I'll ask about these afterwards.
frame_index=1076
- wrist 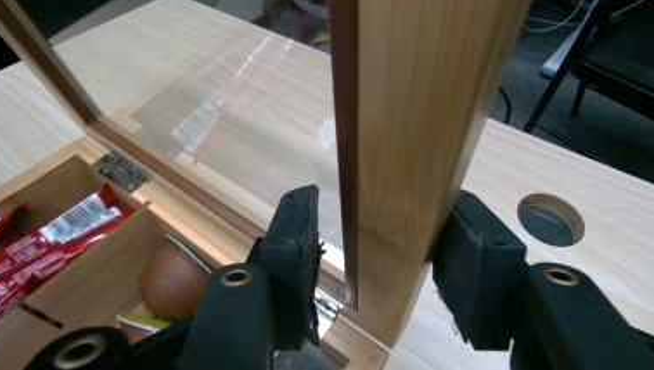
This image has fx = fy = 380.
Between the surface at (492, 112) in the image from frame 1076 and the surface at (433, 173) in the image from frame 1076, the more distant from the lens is the surface at (492, 112) in the image from frame 1076.
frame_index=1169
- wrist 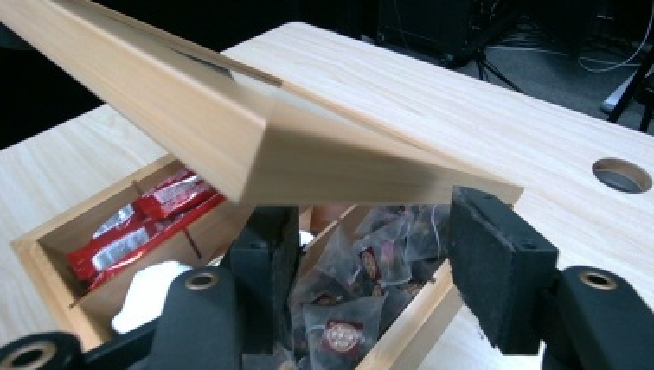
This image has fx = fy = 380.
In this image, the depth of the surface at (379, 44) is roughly 1825 mm.
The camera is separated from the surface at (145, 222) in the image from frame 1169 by 249 mm.
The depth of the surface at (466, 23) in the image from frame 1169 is 1575 mm.
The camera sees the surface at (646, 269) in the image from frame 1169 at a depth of 275 mm.
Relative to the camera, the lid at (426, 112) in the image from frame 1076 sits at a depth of 56 mm.
